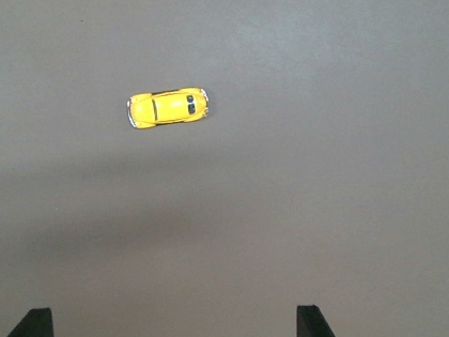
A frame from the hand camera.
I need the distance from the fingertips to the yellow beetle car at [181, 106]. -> 41.8 cm away.
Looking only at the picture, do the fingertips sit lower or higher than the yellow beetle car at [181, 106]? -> In the picture, the fingertips appear lower than the yellow beetle car at [181, 106].
